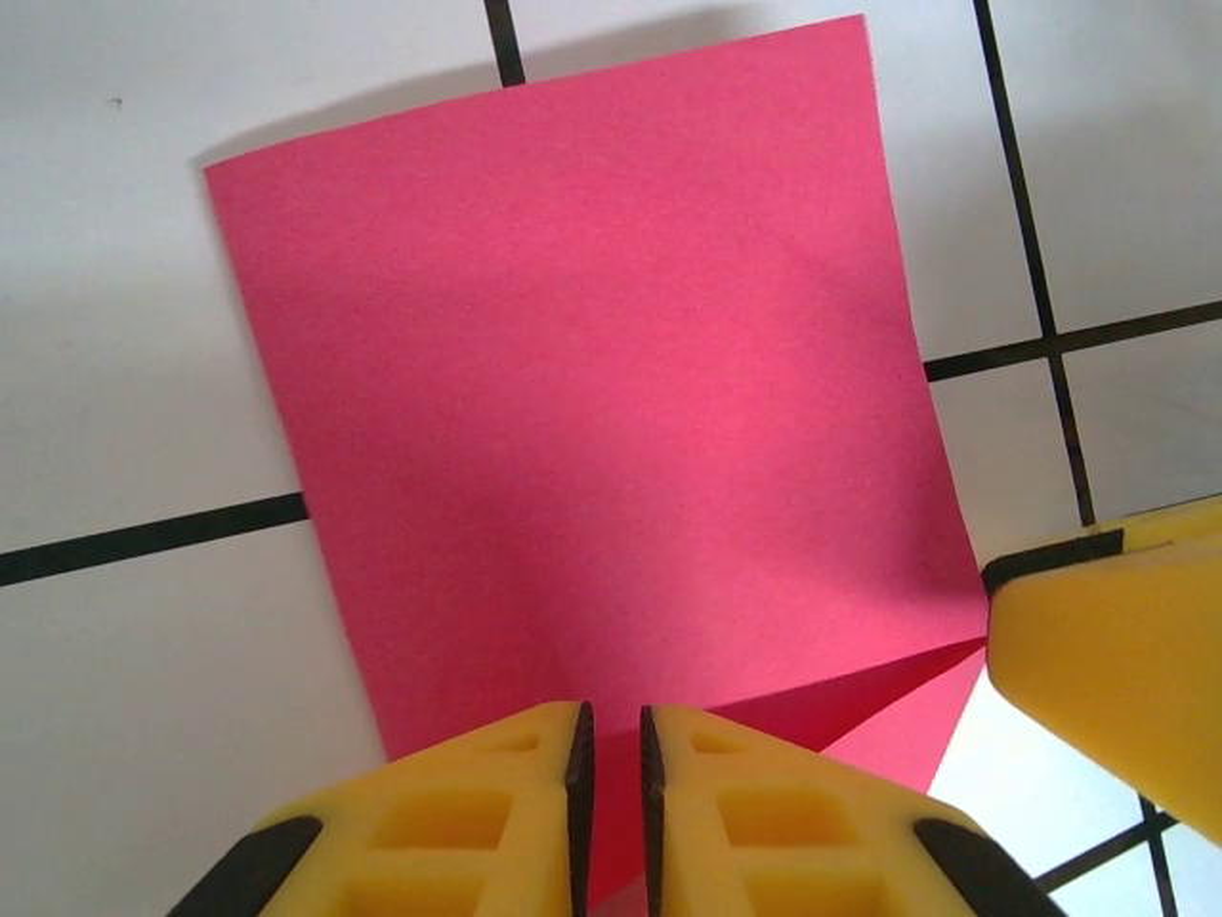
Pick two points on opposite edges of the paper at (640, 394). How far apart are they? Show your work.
Actual size: about 10.3 cm
Edge pixels: (298, 468), (912, 336)
Apparent size = sqrt((912 - 298)^2 + (468 - 336)^2) = 628 px
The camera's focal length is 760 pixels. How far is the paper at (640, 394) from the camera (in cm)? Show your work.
Distance from the camera = focal length * actual size / apparent size = 760 * 10.3 / 628 = 12.5 cm
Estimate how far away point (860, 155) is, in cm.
12.9
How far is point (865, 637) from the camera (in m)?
0.12
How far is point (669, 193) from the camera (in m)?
0.12
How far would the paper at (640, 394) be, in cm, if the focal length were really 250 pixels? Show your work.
Distance from the camera = focal length * actual size / apparent size = 250 * 10.3 / 628 = 4.1 cm
